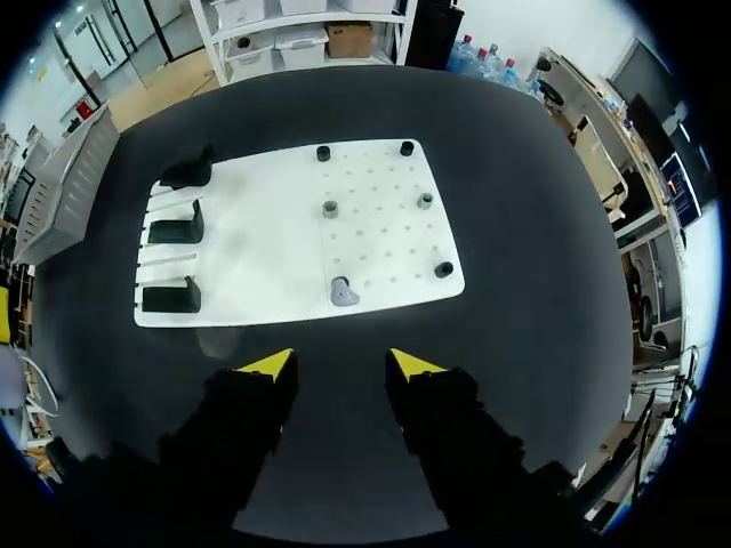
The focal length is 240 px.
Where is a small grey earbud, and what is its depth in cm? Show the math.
Position in the image: (344, 292)
Opposite edges: (344, 277), (344, 306)
Apparent span = 306 − 277 = 29 px
Real span ≈ 1.8 cm
Distance from the camera = focal length × real span / apparent span = 240 × 1.8 / 29 = 14.9 cm
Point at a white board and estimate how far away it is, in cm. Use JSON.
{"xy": [264, 240], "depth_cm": 18.3}
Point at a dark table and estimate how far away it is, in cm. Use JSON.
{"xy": [514, 344], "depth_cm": 17.3}
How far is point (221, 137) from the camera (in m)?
0.22
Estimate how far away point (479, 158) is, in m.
0.23
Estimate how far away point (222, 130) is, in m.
0.23
